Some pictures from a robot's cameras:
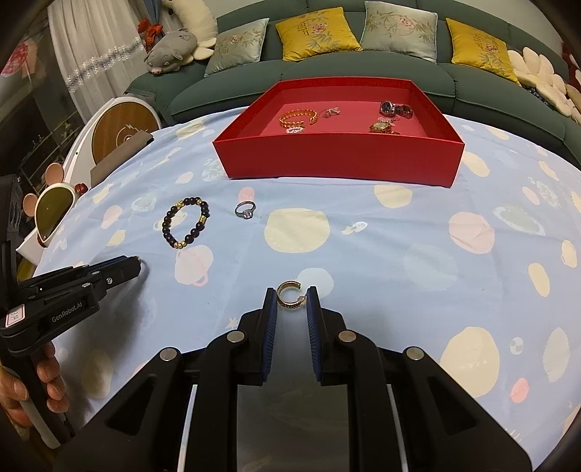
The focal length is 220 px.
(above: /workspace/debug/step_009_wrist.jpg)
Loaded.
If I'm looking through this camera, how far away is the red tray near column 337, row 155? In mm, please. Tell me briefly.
186 mm, roughly.

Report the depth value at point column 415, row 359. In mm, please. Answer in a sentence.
The camera is 61 mm from point column 415, row 359.

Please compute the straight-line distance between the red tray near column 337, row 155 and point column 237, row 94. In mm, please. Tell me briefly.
Roughly 908 mm in a straight line.

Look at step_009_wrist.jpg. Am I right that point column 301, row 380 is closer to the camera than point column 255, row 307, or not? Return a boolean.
True

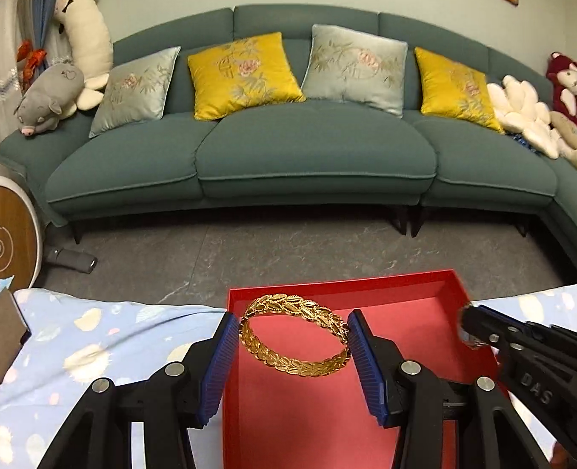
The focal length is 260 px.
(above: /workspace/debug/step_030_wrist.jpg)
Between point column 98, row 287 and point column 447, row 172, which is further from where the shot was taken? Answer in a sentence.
That would be point column 98, row 287.

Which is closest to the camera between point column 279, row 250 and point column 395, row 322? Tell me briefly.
Should be point column 395, row 322.

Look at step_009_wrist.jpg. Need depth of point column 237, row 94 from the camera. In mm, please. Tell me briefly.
Looks like 841 mm.

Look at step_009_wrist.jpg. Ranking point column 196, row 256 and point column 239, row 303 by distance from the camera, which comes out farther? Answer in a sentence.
My answer is point column 196, row 256.

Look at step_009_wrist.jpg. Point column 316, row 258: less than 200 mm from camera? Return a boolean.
True

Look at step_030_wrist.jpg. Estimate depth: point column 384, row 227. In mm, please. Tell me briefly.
973 mm from the camera.

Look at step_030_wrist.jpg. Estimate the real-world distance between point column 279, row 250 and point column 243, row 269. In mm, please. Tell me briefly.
Estimated: 139 mm.

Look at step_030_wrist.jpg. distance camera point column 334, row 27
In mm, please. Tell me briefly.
876 mm or so.

